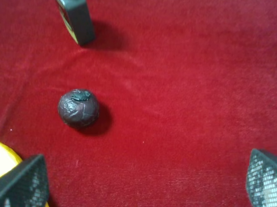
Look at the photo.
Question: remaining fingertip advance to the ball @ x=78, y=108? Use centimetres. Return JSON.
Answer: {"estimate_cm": 23.4}

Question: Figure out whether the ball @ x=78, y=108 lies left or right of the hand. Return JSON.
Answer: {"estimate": "left"}

